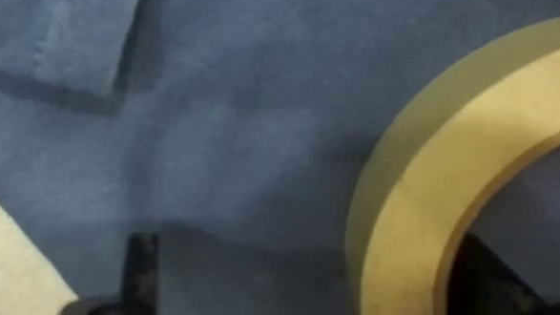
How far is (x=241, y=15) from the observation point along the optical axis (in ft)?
0.51

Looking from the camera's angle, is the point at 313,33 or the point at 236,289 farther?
the point at 236,289

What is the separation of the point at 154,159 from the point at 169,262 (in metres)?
0.03

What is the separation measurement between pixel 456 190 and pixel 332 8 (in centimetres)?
4.7

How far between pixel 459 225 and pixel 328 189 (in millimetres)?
37

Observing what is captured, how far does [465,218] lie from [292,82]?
1.86 inches

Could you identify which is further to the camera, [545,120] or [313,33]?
[313,33]

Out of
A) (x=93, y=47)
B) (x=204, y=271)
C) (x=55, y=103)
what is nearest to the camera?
(x=93, y=47)

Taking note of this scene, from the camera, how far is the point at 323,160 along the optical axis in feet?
0.55

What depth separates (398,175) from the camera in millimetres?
140

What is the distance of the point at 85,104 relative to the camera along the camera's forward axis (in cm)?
15.6

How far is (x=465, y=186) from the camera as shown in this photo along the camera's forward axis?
140 mm

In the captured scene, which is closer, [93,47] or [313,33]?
[93,47]

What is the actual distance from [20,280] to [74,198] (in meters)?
0.03

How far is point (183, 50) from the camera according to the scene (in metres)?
0.15

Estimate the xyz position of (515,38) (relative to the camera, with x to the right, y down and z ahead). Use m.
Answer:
(0.047, -0.024, 0.152)

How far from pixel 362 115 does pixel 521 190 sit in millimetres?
43

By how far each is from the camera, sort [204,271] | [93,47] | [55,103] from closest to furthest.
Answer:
[93,47] < [55,103] < [204,271]

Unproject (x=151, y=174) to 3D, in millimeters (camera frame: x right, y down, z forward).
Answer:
(-31, 4, 166)

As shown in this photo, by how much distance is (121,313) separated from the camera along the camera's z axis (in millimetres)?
119

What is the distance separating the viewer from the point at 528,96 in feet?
0.44

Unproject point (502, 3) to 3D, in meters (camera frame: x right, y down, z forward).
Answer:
(0.046, -0.033, 0.160)

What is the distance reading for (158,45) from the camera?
0.505 feet
